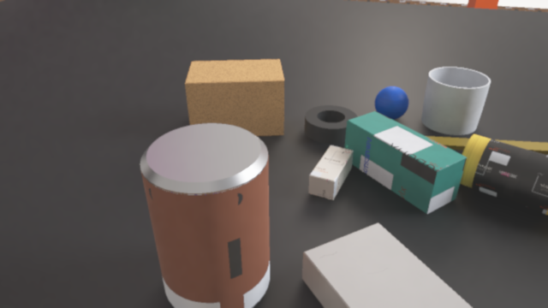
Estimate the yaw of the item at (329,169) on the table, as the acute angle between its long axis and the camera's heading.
25 degrees
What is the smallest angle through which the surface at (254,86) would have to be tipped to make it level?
90 degrees
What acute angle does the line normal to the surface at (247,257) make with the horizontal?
0 degrees
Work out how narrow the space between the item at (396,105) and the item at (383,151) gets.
61 mm
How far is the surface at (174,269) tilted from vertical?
0 degrees
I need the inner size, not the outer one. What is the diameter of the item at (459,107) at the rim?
62 mm
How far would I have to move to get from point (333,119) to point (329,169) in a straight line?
130 mm
